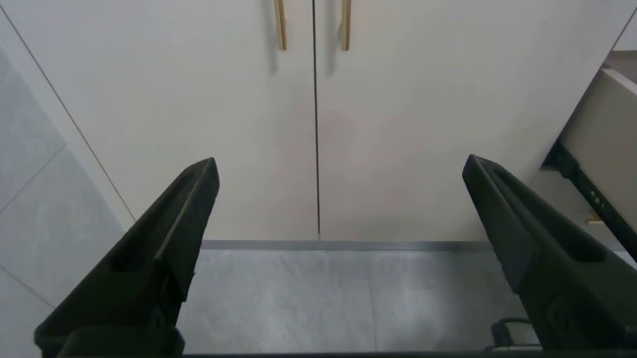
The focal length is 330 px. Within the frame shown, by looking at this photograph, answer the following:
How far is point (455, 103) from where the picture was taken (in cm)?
52.3

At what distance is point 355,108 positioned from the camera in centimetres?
52.9

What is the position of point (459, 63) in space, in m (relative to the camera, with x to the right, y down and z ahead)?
(0.200, -0.164, 0.477)

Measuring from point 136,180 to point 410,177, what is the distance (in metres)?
0.519

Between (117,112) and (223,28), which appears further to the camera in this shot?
(117,112)

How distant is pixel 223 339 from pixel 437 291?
0.505 metres

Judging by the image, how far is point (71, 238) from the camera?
0.590 metres

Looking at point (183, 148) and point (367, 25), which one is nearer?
point (367, 25)

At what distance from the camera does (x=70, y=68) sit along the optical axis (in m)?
0.477

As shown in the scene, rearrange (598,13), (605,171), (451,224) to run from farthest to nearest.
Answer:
1. (451,224)
2. (605,171)
3. (598,13)

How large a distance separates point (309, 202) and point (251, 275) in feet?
0.943

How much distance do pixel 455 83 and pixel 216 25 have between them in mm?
348

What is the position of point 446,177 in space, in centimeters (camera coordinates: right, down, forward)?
(24.2, -0.3, 63.6)

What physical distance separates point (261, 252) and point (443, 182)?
0.495 m

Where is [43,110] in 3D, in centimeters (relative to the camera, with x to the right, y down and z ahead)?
(-42.9, -10.7, 52.0)

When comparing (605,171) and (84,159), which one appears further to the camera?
(84,159)

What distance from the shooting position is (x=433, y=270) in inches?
33.28

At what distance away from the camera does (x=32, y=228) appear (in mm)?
511

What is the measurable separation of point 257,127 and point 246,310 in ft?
1.470

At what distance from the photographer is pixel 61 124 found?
54.1 centimetres

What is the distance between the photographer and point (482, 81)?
1.633ft

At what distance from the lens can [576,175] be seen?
21.90 inches

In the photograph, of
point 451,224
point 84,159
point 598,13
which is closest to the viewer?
point 598,13
